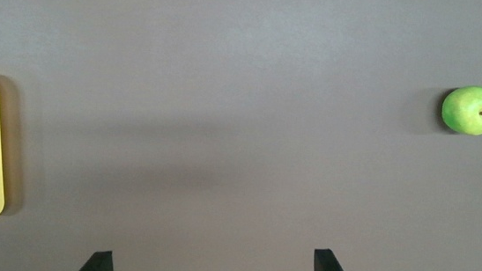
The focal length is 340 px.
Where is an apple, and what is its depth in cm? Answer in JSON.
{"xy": [472, 110], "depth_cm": 54.0}
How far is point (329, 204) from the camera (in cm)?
63.6
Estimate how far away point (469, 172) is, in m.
0.624
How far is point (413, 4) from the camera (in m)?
0.573
